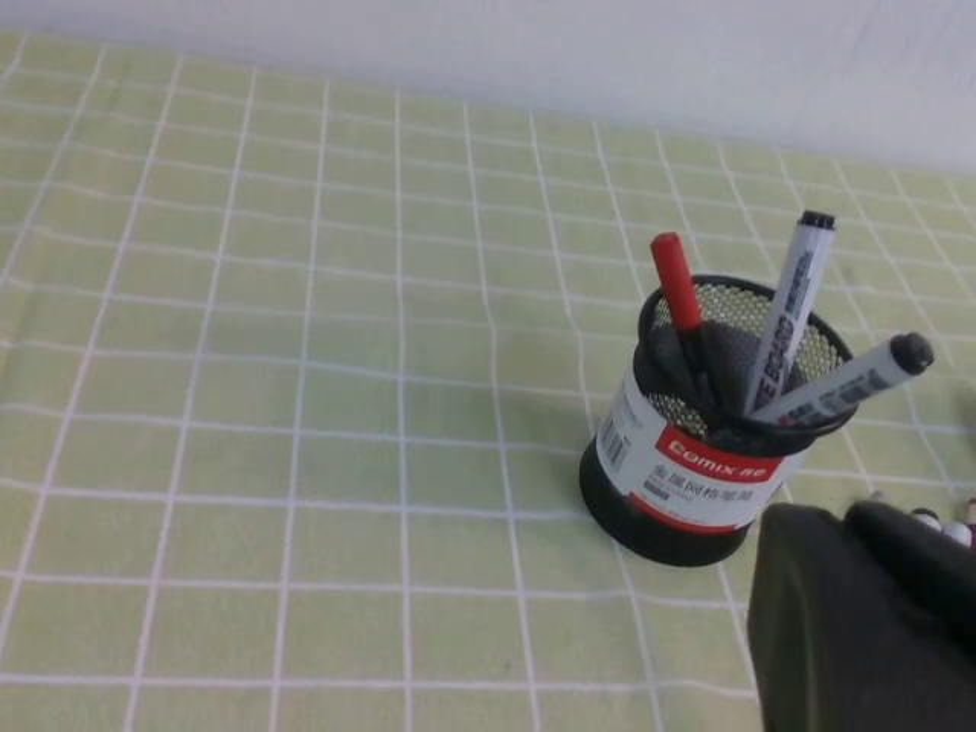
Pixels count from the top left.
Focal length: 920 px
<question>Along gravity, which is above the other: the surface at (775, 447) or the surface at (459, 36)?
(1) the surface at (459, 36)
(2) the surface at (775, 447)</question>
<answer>2</answer>
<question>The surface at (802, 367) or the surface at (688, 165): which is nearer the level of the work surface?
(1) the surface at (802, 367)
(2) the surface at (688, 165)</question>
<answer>2</answer>
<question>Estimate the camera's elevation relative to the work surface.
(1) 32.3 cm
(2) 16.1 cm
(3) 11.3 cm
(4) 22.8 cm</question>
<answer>1</answer>
